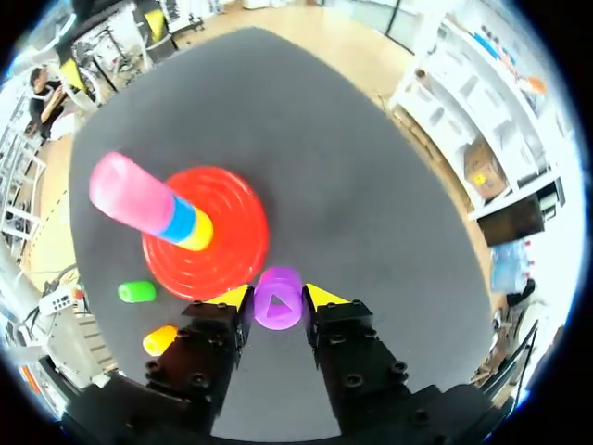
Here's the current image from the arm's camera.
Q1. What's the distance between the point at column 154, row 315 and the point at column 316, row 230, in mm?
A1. 261

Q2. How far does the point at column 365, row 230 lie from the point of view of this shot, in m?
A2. 0.250

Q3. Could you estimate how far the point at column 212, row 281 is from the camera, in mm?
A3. 203

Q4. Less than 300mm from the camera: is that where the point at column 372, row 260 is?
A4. Yes.

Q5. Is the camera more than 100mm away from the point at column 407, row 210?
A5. Yes.

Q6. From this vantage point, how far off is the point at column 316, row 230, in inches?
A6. 9.7

